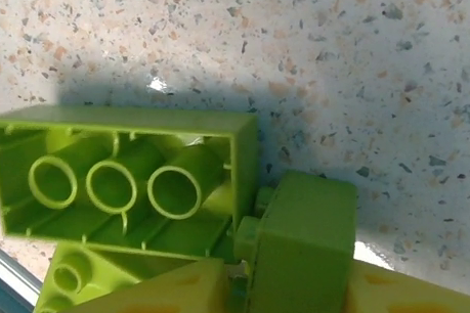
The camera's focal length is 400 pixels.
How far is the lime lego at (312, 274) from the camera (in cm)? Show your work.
Real size ≈ 1.9 cm
Opposite edges: (254, 261), (346, 282)
Apparent size = √((346 - 254)² + (282 - 261)²) = 94 px
Depth = focal length · real size / apparent size = 400 · 1.9 / 94 = 8.1 cm
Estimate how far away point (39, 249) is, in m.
0.13
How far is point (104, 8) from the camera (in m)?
0.11
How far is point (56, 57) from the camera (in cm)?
11.3
